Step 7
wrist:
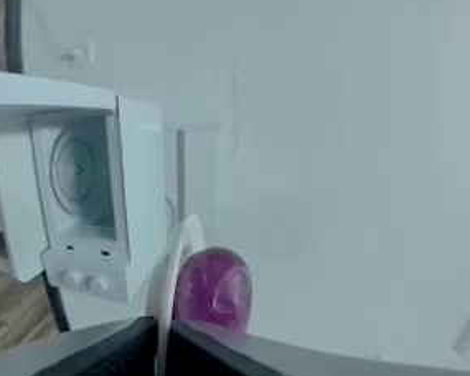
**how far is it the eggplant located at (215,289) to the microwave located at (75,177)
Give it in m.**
I'd say 0.602m.

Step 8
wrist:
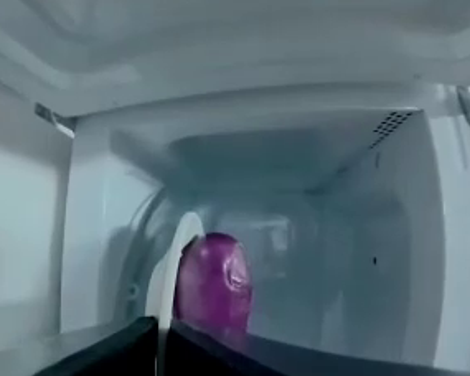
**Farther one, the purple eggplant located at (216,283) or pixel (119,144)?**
pixel (119,144)

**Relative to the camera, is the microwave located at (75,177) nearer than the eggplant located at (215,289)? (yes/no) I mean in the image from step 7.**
No

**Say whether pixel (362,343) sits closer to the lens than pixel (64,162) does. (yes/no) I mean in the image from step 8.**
No

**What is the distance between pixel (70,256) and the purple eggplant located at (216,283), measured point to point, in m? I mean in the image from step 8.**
Just about 0.096m.

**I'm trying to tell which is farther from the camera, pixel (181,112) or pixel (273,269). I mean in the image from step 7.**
I'd go with pixel (273,269).

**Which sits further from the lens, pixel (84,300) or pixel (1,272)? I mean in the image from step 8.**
Pixel (84,300) is the farther one.

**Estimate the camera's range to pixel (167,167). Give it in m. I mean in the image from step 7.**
Roughly 0.759m.

